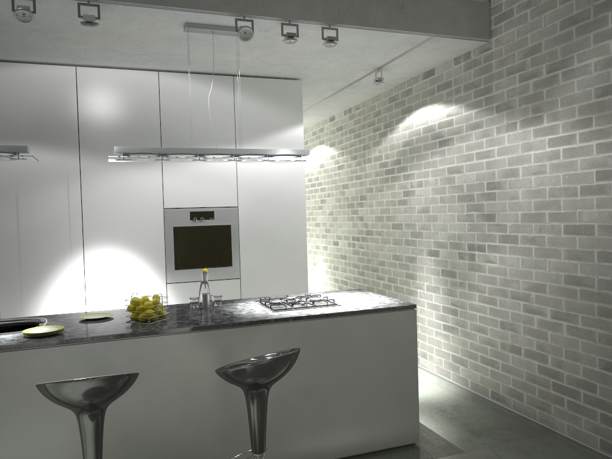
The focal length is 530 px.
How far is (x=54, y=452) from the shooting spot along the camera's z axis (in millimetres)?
2891

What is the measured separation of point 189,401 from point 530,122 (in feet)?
10.1

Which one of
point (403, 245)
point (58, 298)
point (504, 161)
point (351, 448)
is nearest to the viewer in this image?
point (351, 448)

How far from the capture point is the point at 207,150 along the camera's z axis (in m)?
3.79

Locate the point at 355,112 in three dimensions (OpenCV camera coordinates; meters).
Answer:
(0.63, -1.49, 6.74)

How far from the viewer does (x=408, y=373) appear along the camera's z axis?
12.0 ft

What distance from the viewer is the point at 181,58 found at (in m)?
4.58

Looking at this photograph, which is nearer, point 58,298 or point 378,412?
point 378,412

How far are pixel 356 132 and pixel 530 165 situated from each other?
3.05m

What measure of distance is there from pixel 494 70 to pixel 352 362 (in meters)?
2.61

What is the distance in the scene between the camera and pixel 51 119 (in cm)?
458

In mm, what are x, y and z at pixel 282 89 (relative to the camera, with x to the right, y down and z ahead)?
(-235, -1398, 5286)

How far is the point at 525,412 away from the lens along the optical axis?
13.5 feet

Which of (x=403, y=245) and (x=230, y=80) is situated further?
(x=403, y=245)

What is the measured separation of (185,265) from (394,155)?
101 inches

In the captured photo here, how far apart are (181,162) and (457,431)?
3.28 meters

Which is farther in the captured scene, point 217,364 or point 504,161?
point 504,161

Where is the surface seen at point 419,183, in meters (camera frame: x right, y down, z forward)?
(1.16, -0.47, 5.39)

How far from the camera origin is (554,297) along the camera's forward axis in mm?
3786

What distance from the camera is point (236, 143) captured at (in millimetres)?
5136

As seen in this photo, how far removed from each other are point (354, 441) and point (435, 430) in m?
0.76

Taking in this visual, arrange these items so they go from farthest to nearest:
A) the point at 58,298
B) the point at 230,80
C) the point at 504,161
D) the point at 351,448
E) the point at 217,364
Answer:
the point at 230,80 → the point at 58,298 → the point at 504,161 → the point at 351,448 → the point at 217,364

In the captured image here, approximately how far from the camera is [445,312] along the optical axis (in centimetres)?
506
